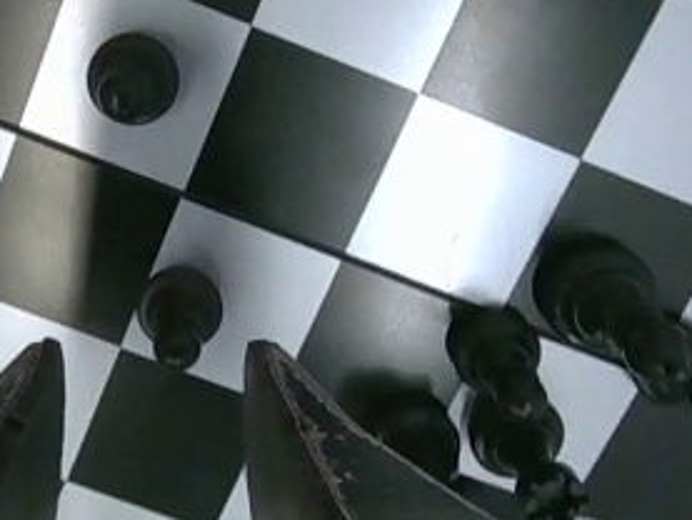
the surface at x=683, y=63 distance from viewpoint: 0.18 meters
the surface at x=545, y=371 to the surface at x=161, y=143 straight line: 0.08 meters
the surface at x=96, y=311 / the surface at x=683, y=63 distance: 0.11 meters
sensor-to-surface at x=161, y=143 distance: 0.17 meters
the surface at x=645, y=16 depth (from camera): 0.17 meters
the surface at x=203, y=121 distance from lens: 0.17 meters
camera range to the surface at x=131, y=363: 0.18 meters
